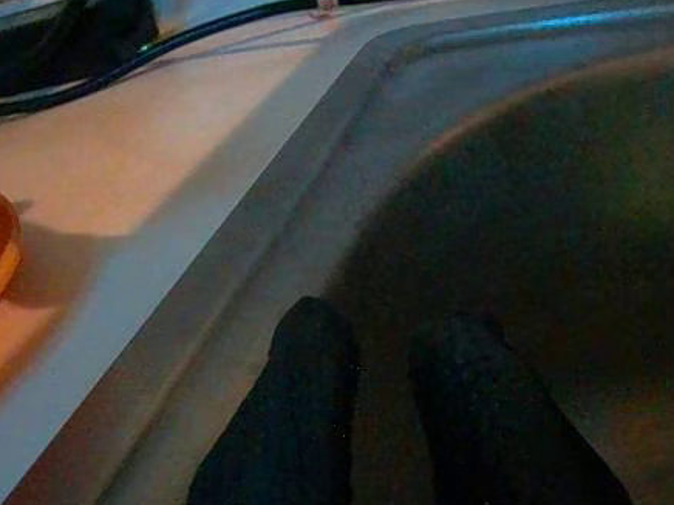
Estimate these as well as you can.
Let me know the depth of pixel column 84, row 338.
13.9 cm
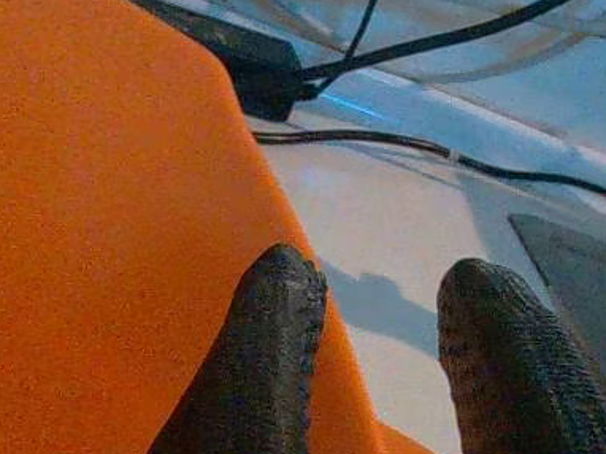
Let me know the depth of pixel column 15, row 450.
14.3 cm
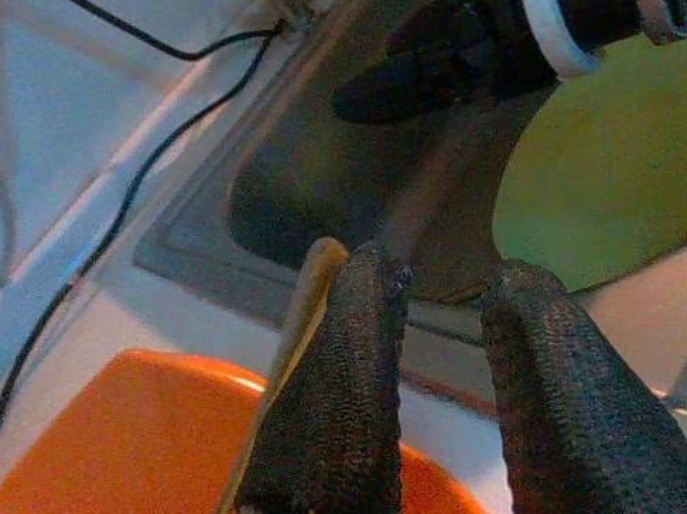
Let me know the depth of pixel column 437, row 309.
23.1 cm
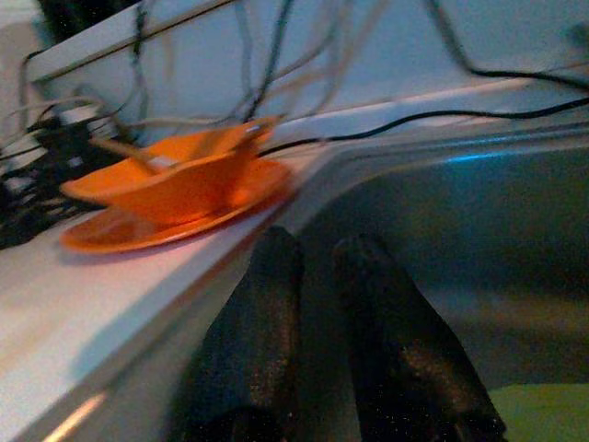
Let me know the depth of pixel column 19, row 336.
23.3 cm
